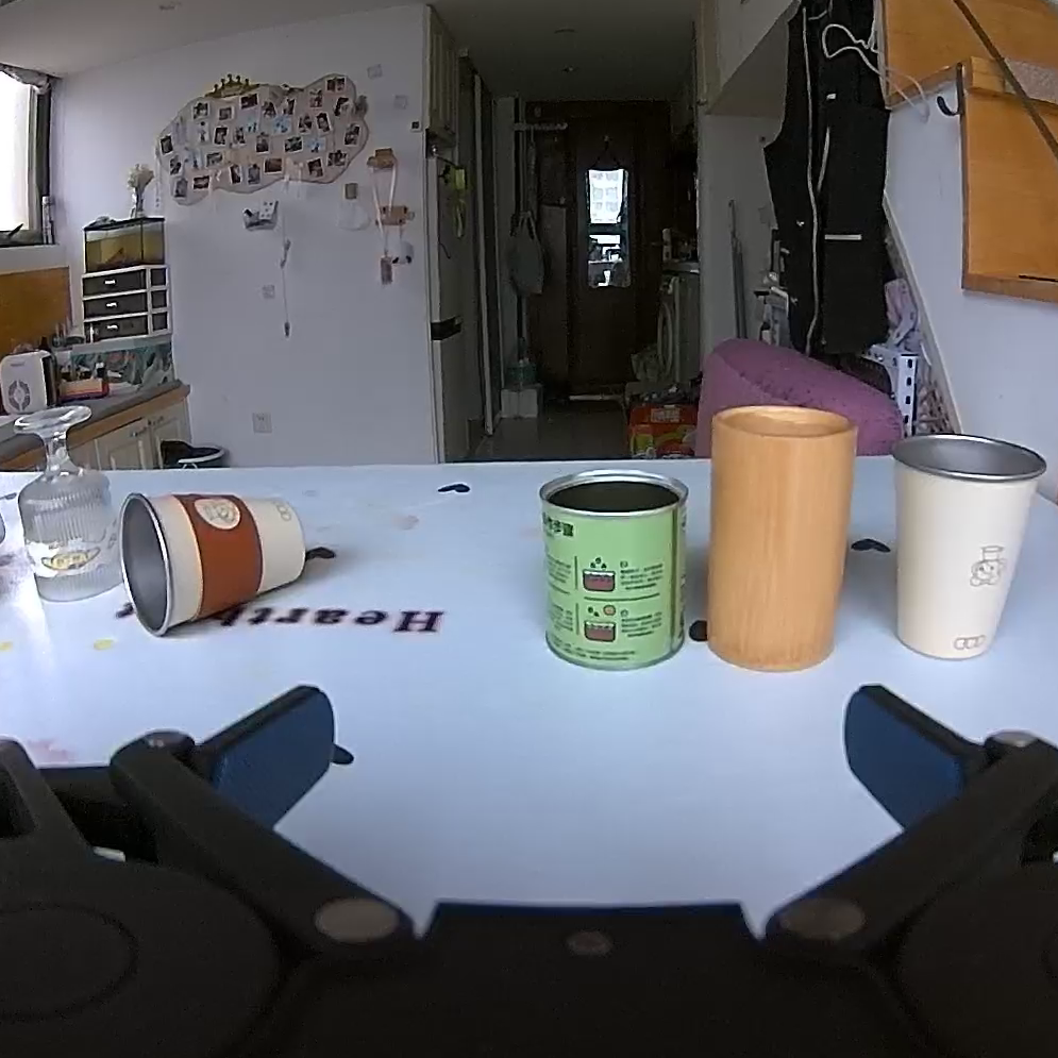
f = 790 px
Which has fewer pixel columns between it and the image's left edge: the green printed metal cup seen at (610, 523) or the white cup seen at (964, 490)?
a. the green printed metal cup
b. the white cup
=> a.
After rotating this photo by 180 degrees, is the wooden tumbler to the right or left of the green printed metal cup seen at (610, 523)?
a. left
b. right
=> a.
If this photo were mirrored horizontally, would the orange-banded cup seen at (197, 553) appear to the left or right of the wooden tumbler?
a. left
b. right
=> b.
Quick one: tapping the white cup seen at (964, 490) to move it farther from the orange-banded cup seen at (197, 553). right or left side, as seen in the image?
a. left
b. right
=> a.
